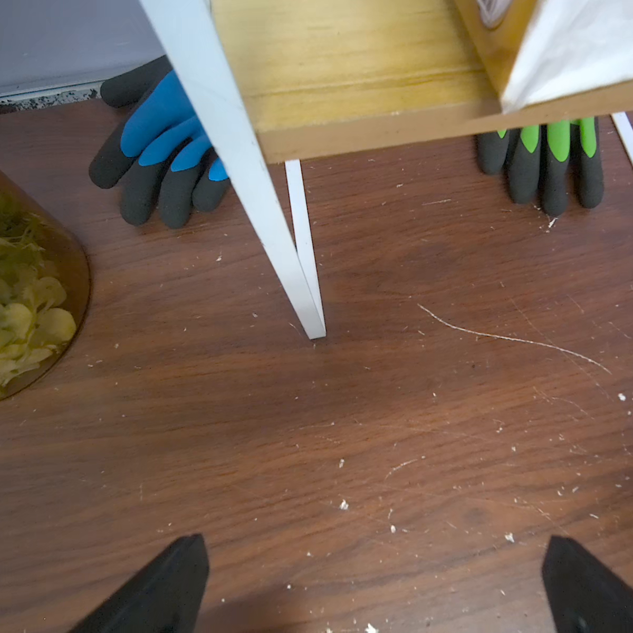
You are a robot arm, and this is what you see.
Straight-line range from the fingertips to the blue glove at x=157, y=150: eleven inches.
